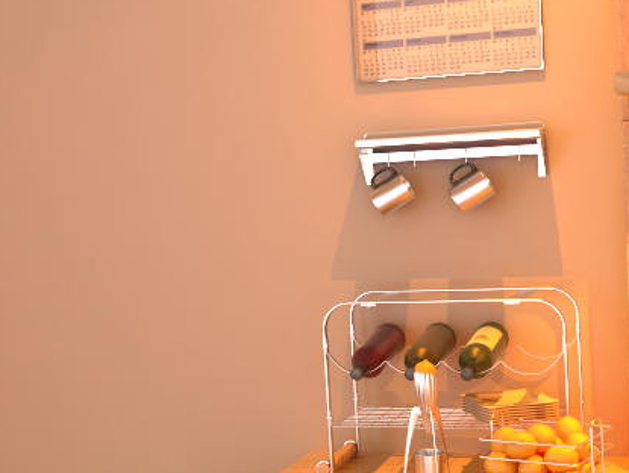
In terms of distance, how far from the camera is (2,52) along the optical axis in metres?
3.33

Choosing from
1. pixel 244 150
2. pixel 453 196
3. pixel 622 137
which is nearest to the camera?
pixel 622 137

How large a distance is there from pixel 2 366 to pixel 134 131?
71 cm

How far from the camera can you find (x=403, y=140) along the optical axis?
9.69 ft

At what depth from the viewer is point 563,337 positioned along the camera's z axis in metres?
2.69

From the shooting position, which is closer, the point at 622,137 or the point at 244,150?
the point at 622,137

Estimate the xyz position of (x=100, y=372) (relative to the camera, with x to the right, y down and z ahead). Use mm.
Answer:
(-531, 337, 3316)

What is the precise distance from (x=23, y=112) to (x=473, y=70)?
3.72 ft

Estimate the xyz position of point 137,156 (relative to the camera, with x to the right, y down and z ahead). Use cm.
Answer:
(-43, -19, 324)

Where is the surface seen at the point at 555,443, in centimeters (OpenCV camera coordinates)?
(46, 39, 256)

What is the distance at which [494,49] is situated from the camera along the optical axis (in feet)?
9.65

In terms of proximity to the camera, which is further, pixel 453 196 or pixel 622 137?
pixel 453 196

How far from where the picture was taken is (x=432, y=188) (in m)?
3.01

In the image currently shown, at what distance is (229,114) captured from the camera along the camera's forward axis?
3.15 m

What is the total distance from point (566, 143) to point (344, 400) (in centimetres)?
78

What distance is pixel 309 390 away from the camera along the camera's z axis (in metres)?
3.15

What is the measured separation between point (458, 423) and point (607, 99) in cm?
79

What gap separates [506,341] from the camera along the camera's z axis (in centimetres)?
294

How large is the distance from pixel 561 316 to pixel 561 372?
12.3 inches

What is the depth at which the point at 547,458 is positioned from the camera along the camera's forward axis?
8.20 feet

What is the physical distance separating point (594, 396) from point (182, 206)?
41.3 inches

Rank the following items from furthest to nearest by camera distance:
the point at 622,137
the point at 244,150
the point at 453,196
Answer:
the point at 244,150 > the point at 453,196 > the point at 622,137

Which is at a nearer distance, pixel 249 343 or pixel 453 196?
pixel 453 196
